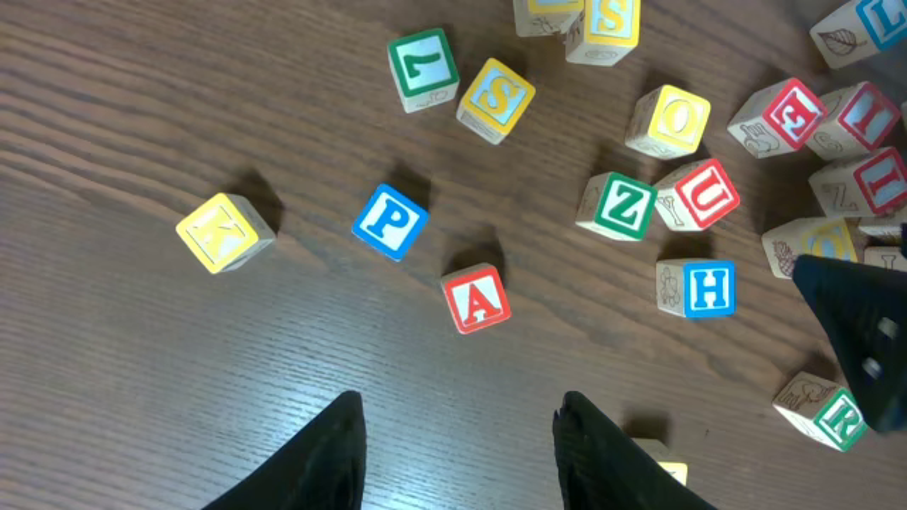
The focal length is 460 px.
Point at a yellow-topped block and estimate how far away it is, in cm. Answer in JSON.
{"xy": [224, 233], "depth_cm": 22.9}
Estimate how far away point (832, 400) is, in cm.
26.5
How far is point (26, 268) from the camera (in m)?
0.25
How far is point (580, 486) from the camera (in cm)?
6.5
